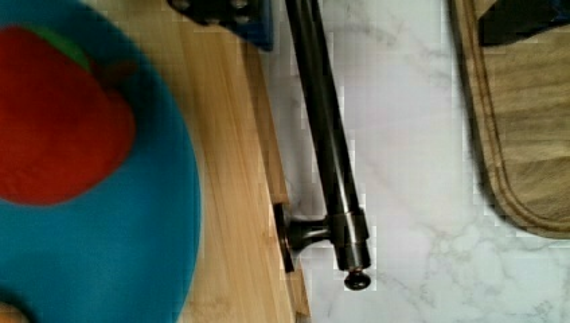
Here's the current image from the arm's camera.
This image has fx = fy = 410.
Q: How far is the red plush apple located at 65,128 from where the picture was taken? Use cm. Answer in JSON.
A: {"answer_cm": 16.1}
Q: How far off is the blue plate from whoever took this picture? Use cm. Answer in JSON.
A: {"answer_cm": 21.7}
